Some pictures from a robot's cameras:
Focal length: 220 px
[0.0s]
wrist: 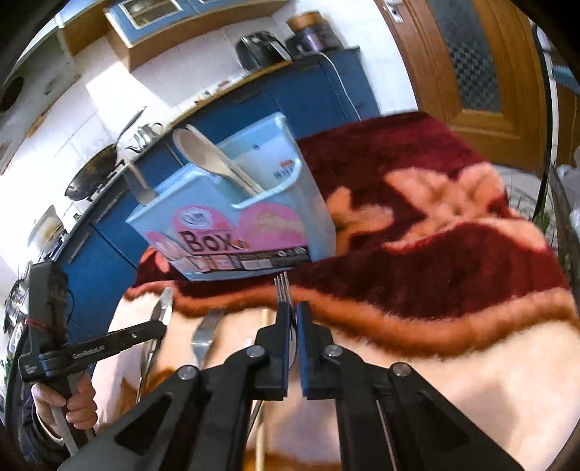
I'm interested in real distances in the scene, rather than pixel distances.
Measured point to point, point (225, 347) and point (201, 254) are 3 in apart.
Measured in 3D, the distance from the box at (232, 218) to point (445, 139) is 11 in.
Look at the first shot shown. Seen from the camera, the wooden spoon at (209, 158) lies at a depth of 7 in.
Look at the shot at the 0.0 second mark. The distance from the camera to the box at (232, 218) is 6 in.
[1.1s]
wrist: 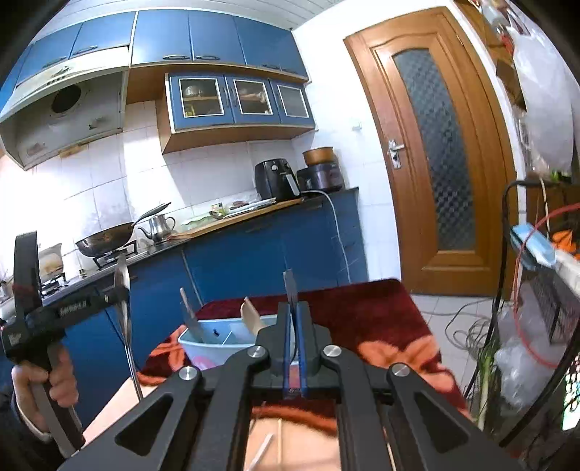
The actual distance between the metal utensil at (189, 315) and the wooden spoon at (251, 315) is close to 4 in.
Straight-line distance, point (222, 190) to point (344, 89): 45 in.
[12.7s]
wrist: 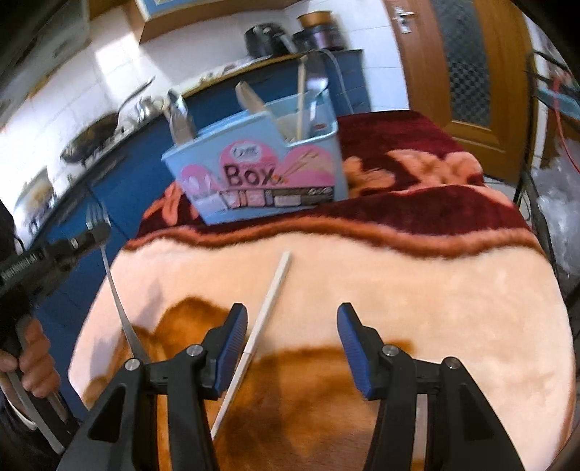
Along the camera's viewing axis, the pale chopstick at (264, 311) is 6 in out.
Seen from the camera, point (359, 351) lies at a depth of 3 in.
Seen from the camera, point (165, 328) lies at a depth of 7 in.
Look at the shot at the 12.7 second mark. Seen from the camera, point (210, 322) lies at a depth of 7 in.
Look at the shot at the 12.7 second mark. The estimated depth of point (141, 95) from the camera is 29 in.
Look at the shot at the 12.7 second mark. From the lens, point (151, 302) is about 8 in away.
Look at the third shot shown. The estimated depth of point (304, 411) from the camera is 4 in.
